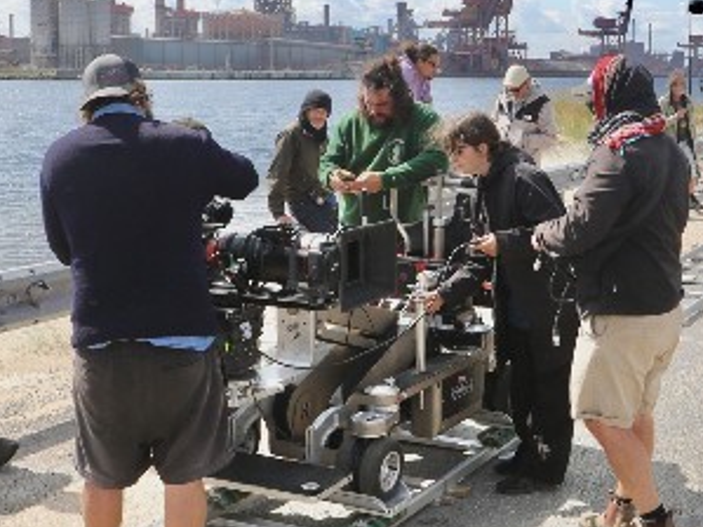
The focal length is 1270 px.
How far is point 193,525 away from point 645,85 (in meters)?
2.40

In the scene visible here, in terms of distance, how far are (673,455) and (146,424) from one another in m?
3.20

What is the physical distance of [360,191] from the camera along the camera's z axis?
6.30m

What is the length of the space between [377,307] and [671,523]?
1.67m

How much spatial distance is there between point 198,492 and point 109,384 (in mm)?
495

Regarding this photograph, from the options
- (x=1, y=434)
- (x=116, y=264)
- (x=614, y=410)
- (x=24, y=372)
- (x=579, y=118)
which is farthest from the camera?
(x=579, y=118)

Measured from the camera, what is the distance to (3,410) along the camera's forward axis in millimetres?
7526

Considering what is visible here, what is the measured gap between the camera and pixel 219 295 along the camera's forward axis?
16.6ft

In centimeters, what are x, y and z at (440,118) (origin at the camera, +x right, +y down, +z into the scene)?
(45, -73, 639)

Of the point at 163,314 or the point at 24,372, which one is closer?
the point at 163,314

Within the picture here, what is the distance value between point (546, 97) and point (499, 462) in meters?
4.36

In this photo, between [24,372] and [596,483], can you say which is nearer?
[596,483]

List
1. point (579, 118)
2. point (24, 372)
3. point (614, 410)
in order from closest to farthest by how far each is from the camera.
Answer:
point (614, 410)
point (24, 372)
point (579, 118)

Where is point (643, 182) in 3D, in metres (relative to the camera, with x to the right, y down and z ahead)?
(1.12, -0.31, 4.83)

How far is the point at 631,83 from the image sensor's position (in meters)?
5.03

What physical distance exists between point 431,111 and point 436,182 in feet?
1.29

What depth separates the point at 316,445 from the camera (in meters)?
5.38

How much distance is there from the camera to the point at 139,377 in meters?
4.18

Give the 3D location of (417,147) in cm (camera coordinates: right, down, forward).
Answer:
(33, -59, 645)

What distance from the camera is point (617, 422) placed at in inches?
195

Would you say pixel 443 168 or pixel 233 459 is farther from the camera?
pixel 443 168

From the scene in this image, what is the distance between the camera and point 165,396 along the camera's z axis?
4219 millimetres

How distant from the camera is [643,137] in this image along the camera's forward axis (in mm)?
4886
